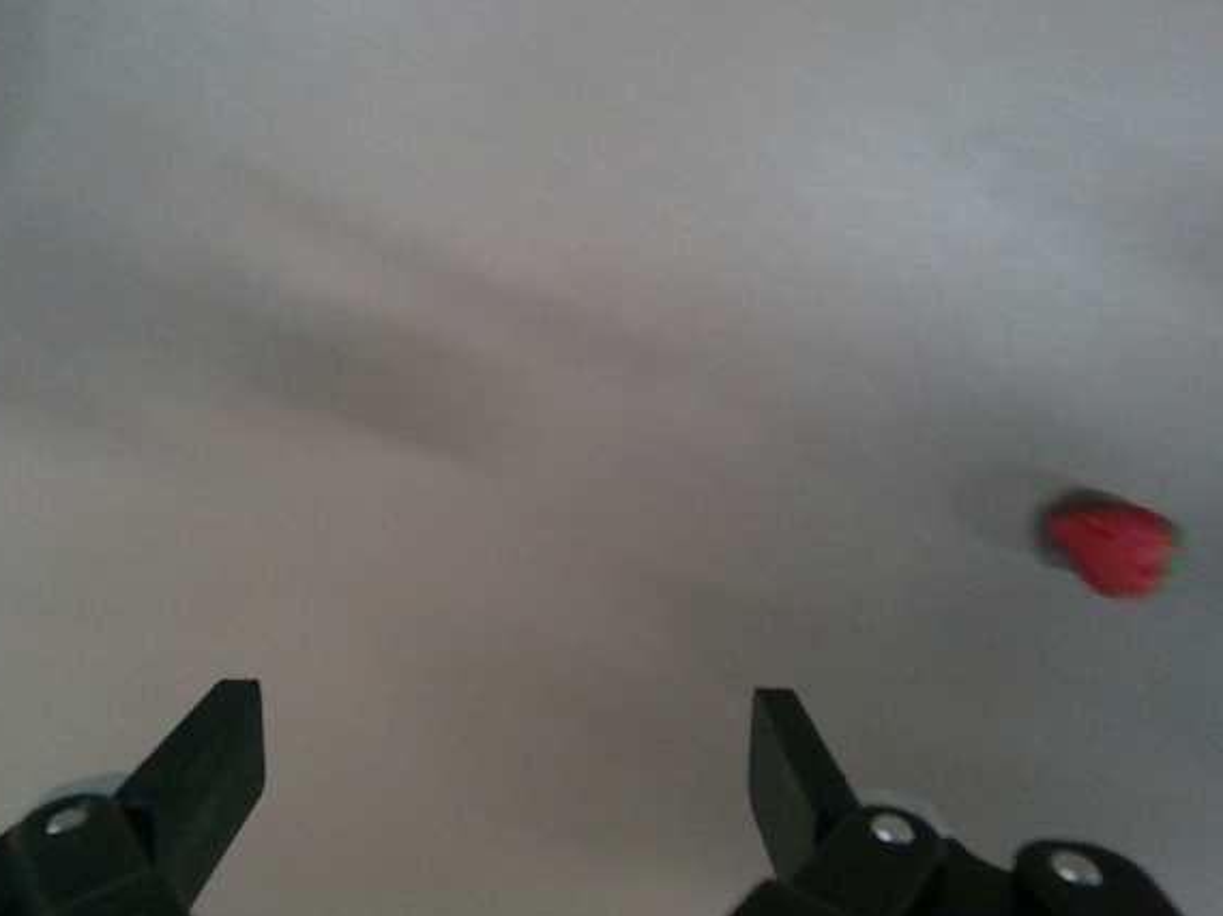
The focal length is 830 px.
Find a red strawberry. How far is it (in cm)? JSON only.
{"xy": [1118, 548], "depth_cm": 26.7}
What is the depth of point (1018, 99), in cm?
24.2
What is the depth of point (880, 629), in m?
0.302
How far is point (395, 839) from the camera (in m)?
0.335
